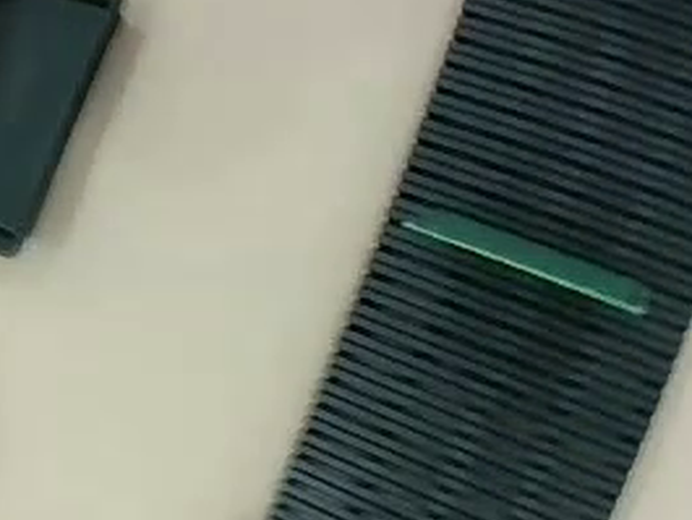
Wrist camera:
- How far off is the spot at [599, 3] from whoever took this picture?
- That's 50.1cm.
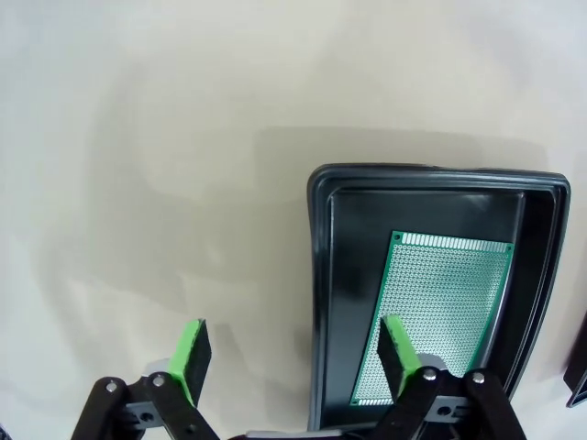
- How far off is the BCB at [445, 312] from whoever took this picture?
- That's 17.5cm.
